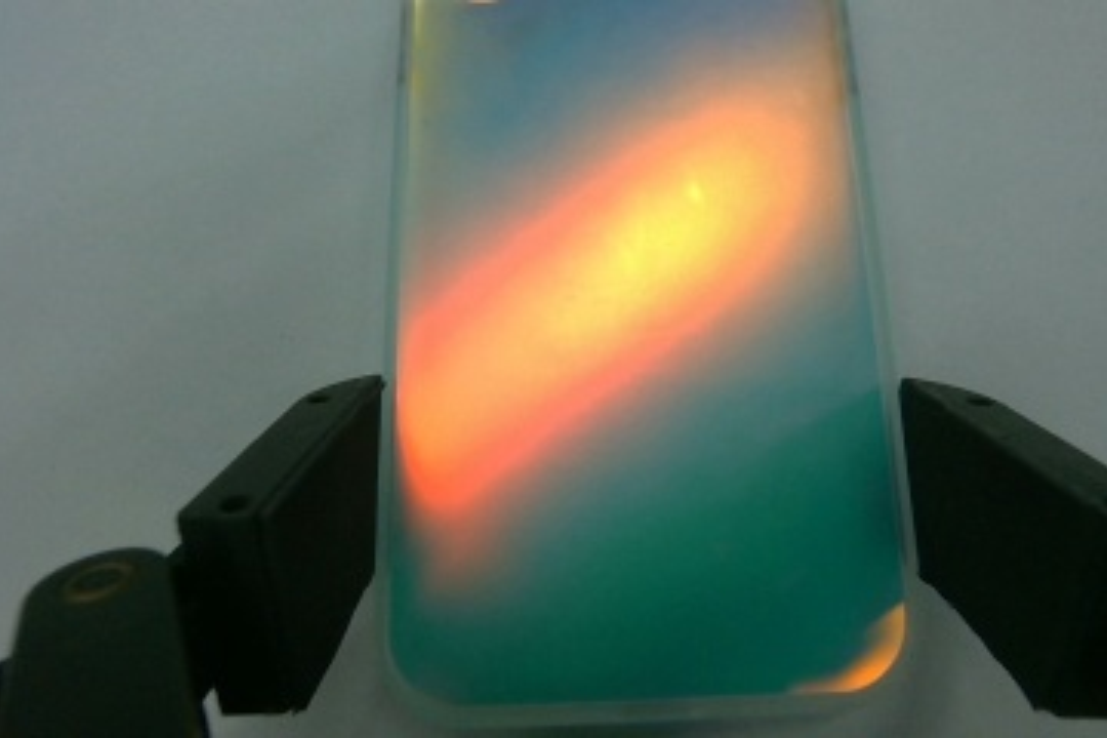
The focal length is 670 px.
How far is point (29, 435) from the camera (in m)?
0.108
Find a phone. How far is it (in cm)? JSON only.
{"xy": [644, 551], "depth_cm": 8.7}
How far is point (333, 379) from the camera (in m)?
0.104
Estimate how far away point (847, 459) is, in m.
0.088
